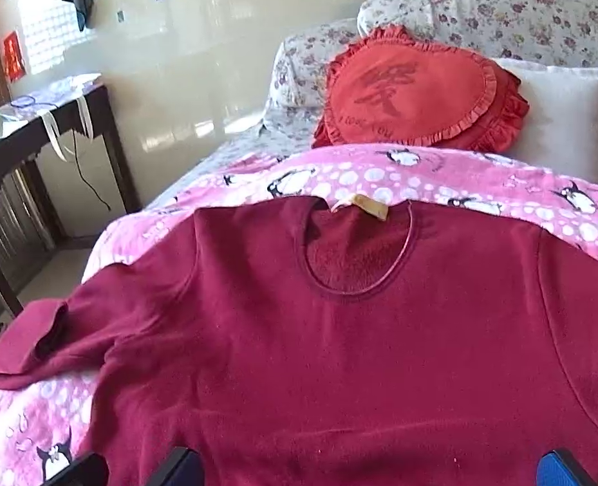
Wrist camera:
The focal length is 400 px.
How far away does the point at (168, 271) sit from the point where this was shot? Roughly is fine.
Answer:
Maybe 37 cm.
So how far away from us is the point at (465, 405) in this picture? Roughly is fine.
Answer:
It's 21 cm away.
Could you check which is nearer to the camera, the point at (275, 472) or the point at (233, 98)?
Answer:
The point at (275, 472) is in front.
